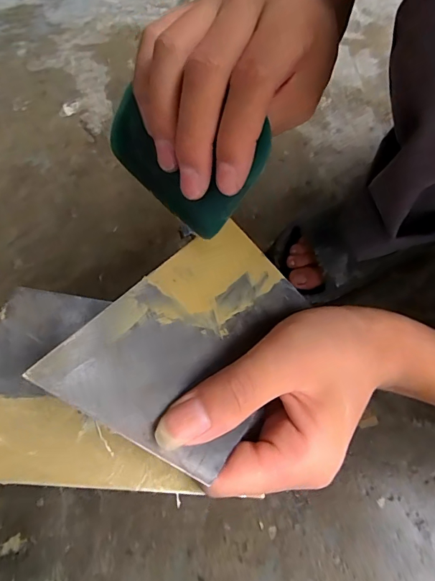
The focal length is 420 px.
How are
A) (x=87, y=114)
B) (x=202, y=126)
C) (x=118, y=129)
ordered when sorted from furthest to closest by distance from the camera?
(x=87, y=114) > (x=118, y=129) > (x=202, y=126)

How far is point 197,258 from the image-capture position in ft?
0.657

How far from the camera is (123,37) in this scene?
2.217ft

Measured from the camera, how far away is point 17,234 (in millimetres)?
571

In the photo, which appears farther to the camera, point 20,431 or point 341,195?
point 341,195

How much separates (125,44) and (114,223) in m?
0.318

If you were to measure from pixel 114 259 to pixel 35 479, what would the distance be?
426 millimetres

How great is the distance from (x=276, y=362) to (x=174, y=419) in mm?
44

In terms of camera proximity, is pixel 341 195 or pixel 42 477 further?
pixel 341 195

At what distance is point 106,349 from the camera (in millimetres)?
156

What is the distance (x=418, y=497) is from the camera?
0.459 metres

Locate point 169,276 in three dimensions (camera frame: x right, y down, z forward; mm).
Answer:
(-21, -6, 187)

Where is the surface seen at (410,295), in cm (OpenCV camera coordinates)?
(24.4, 0.6, 52.4)

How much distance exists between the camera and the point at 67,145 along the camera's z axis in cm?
62.0

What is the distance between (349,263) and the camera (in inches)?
19.00

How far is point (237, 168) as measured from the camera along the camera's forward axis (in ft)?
0.571

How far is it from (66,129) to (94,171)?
0.307ft

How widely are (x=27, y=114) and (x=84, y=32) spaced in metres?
0.176

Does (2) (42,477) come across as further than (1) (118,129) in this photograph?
No

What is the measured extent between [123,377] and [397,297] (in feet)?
1.486

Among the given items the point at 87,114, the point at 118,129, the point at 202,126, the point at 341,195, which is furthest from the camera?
the point at 87,114

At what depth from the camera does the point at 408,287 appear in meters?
0.525

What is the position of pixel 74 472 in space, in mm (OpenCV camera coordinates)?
(-54, 68, 156)
